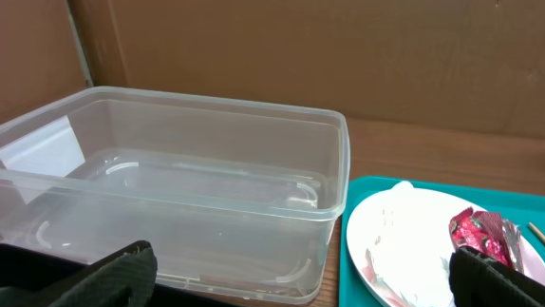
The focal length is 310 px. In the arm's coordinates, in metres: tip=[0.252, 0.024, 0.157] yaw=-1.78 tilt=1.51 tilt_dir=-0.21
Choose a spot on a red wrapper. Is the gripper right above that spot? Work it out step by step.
Red wrapper: at (476, 227)
Spot straight below the gripper: below the picture
Error right in the picture ≈ 0.184 m
Error up in the picture ≈ 0.165 m
Picture right, in the arm's axes = (cos(yaw), sin(yaw)) = (cos(-1.78), sin(-1.78)) = (-0.208, -0.978)
Picture up, in the arm's axes = (-sin(yaw), cos(yaw)) = (0.978, -0.208)
Move = error right × picture right + error up × picture up = 0.184 × (-0.208, -0.978) + 0.165 × (0.978, -0.208) = (0.123, -0.214) m
Goal = tip + move = (0.252, 0.024) + (0.123, -0.214) = (0.375, -0.190) m
Length of the move = √(0.123² + (-0.214)²) = 0.247 m
Lined up (within 0.02 m)? 0.247 ≥ 0.02, so no
